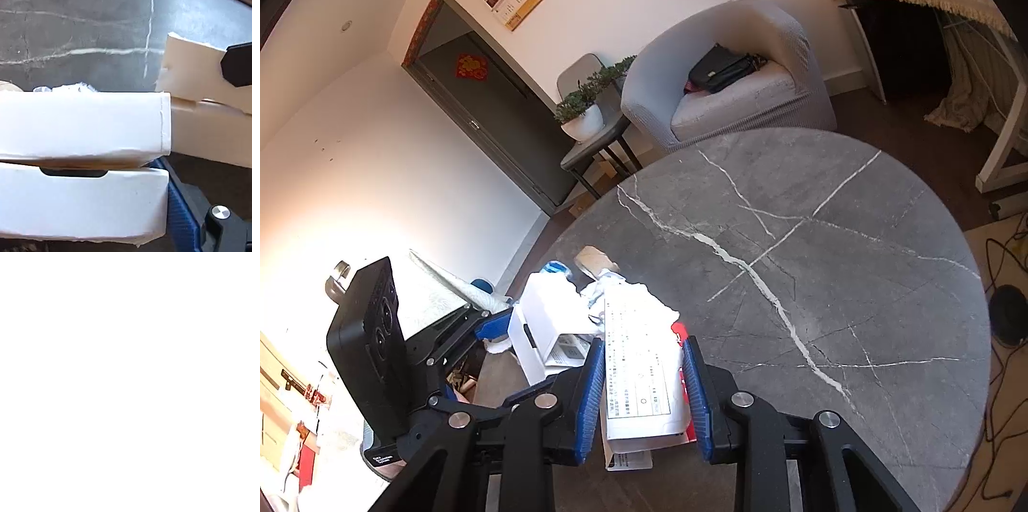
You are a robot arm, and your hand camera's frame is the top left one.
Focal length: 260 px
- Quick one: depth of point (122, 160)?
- Looks like 4 inches.
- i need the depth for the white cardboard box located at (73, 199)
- Around 4 inches.
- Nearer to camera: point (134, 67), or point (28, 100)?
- Point (28, 100), I think.
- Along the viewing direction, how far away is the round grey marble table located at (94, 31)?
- Maybe 9 inches.
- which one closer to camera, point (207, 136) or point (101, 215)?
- The closer one is point (101, 215).
